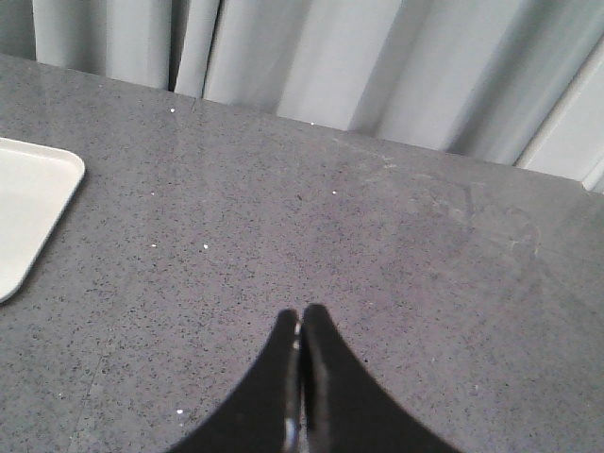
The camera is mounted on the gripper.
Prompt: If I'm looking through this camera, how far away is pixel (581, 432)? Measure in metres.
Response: Approximately 0.444 m

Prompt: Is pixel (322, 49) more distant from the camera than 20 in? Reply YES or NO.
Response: YES

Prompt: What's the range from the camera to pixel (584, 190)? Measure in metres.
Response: Approximately 0.794 m

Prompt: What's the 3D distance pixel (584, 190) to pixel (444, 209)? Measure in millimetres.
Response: Approximately 311 mm

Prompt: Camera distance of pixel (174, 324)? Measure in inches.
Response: Approximately 16.8 in

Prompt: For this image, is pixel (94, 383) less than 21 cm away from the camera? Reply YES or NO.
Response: NO

